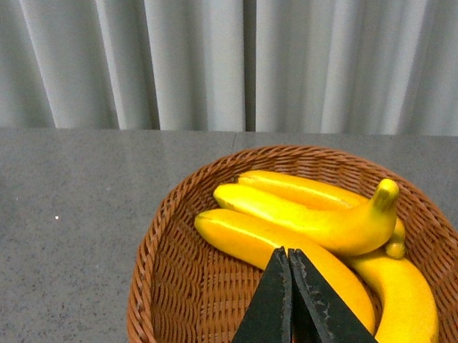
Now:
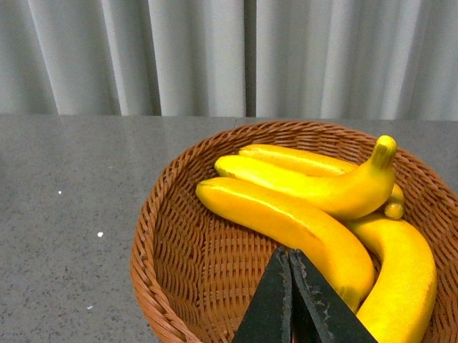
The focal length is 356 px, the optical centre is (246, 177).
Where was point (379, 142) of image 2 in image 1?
[381, 186]
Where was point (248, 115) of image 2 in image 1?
[247, 129]
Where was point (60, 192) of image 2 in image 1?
[57, 218]
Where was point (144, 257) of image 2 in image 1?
[141, 307]
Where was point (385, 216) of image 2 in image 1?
[386, 254]
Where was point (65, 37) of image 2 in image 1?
[62, 51]
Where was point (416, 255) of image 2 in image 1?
[418, 301]
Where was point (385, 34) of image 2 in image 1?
[387, 49]
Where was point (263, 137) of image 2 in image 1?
[263, 162]
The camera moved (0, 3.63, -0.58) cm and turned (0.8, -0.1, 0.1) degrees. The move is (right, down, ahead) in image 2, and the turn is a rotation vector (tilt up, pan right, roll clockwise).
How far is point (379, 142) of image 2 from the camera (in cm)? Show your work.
Match in image 1: (381, 186)
Lens distortion: small
Without the rotation = (381, 186) rotated by (-0.8, 0.1, -0.1) degrees = (382, 191)
Parallax in y = 191 - 142 = 49 px
Pixels from centre = 191 - 177 = 14 px
Depth = (focal length * move down - pixels from centre * move ahead) / parallax = (356 * 3.63 - 14 * (-0.58)) / 49 = (1292.28 - (-8.12)) / 49 = 1300.4 / 49 = 26.5 cm
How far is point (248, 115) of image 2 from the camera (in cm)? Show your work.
Match in image 1: (247, 129)
Lens distortion: small
Without the rotation = (247, 129) rotated by (-0.8, 0.1, -0.1) degrees = (248, 134)
Parallax in y = 134 - 115 = 19 px
Pixels from centre = 134 - 177 = -43 px
Depth = (focal length * move down - pixels from centre * move ahead) / parallax = (356 * 3.63 - (-43) * (-0.58)) / 19 = (1292.28 - 24.94) / 19 = 1267.34 / 19 = 66.7 cm
